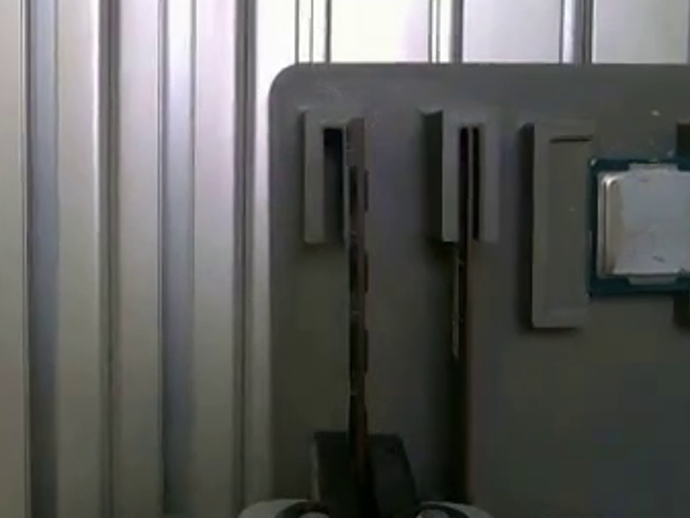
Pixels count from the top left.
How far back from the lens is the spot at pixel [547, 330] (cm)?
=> Maybe 24.0 centimeters.
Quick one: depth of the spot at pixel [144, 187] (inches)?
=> 9.2 inches.
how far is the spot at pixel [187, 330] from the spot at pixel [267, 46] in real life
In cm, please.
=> About 8.7 centimeters apart.
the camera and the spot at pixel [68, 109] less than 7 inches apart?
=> no
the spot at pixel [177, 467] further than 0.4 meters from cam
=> no
